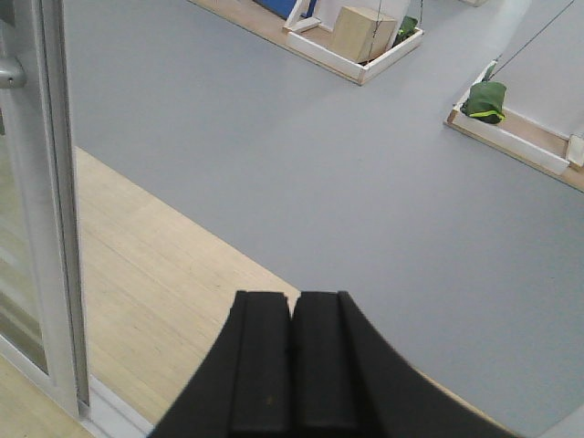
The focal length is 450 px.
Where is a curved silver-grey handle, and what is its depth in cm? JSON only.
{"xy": [13, 78], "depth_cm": 45.2}
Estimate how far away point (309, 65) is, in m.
2.676
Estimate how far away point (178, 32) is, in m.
2.581
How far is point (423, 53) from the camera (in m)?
3.389
